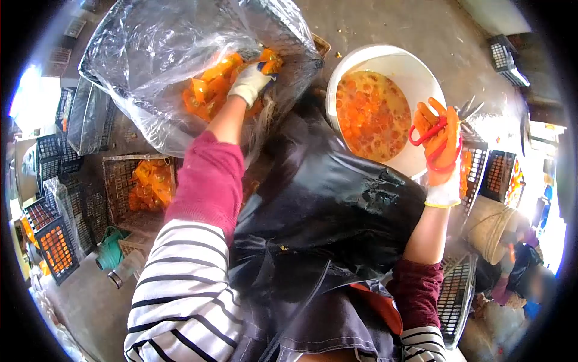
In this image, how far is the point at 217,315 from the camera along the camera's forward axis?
9.8 centimetres

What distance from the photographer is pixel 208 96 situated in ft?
1.294

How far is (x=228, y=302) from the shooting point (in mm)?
117

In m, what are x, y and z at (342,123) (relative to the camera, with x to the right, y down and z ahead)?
(0.142, -0.142, 0.474)

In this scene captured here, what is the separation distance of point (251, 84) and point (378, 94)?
1.182 feet

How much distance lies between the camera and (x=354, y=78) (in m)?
0.454

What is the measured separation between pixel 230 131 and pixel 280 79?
8.83 inches

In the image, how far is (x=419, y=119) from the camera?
0.269 metres

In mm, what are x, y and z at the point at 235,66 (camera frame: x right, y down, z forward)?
(-155, -310, 441)

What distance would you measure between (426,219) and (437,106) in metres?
0.211

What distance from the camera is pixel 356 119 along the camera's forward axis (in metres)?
0.475

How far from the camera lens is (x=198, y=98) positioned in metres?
0.369

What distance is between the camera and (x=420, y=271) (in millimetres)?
225

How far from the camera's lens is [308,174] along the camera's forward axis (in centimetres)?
27.0

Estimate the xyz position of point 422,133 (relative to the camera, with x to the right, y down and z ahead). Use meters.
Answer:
(0.251, -0.081, 0.281)
